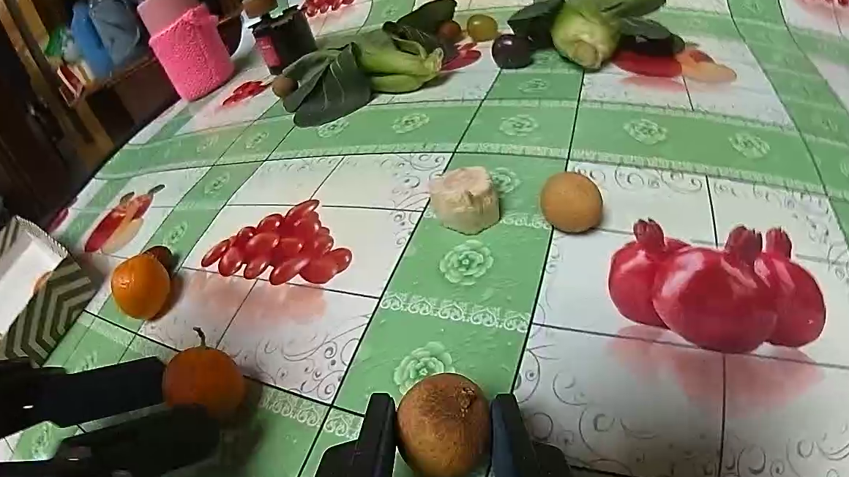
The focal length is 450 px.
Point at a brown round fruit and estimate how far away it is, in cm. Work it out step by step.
Position in the image: (444, 420)
Opposite edges: (397, 425), (490, 425)
Size in pixels = 490 - 397 = 93 px
Physical size ≈ 2.4 cm
Depth = focal length · physical size / size in pixels = 450 · 2.4 / 93 = 11.6 cm
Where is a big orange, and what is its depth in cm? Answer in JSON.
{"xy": [139, 284], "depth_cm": 19.1}
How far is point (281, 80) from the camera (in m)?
0.334
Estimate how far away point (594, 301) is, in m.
0.153
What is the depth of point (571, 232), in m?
0.175
